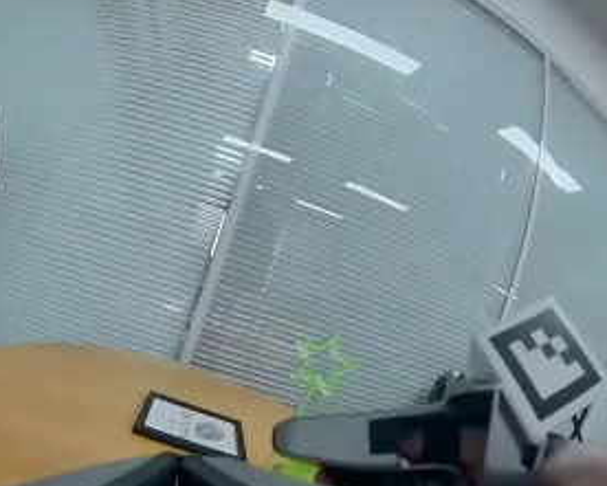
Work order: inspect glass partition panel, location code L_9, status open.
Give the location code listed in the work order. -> L_9
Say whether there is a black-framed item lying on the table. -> Yes, a black-framed item is lying on the table.
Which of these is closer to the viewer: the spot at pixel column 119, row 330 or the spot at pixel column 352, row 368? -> Between the spot at pixel column 119, row 330 and the spot at pixel column 352, row 368, the one more in the foreground is the spot at pixel column 119, row 330.
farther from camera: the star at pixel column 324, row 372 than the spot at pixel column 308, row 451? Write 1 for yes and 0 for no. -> 1
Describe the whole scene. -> A wooden table stands in front of a glass partition with fine horizontal stripes and reflections of ceiling lights. A black-framed picture lies on the table, and a bright green star-shaped object is nearby. Parts of a gripper and a cube with a black-and-white square marker show at the bottom and right.
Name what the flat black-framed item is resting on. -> The wooden table.
